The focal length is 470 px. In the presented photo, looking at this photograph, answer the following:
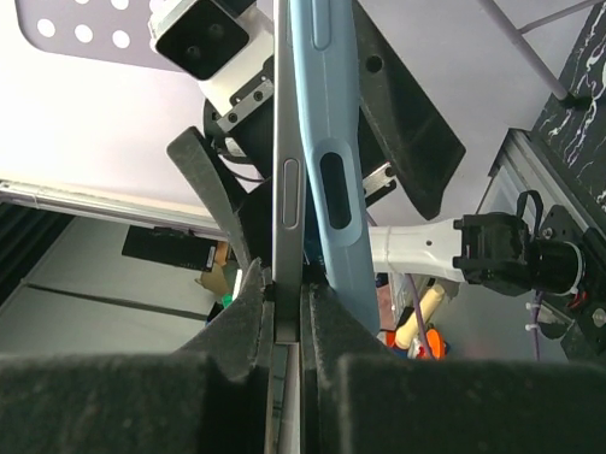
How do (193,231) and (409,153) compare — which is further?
(193,231)

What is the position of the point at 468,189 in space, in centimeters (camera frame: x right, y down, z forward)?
(30.2, -6.9, 86.6)

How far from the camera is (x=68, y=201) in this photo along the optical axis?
90.5 cm

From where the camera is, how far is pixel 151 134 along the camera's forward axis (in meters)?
0.831

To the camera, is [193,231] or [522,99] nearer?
[522,99]

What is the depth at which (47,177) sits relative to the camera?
90.5 centimetres

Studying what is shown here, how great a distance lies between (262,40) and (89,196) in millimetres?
768

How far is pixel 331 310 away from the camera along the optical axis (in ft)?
0.332

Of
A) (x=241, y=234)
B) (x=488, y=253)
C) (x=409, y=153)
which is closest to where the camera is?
(x=409, y=153)

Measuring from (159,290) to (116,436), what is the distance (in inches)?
141.78

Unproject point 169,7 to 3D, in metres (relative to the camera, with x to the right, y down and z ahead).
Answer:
(-0.071, -0.117, 0.245)

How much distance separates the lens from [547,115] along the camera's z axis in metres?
0.693

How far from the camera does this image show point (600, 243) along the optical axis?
0.536 m

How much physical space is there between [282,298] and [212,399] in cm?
7.7

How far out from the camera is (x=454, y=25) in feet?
2.279

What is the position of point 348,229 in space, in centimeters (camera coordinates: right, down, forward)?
(1.1, 0.0, 11.1)

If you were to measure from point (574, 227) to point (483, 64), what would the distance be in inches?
11.68

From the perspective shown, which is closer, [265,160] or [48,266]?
[265,160]

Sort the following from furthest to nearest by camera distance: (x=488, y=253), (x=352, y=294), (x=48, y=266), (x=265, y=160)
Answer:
(x=48, y=266) > (x=488, y=253) > (x=265, y=160) > (x=352, y=294)

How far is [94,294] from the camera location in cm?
338.6

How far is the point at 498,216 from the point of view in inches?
21.01

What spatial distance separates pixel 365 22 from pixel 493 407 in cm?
21.8

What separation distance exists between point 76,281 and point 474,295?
3.268 metres
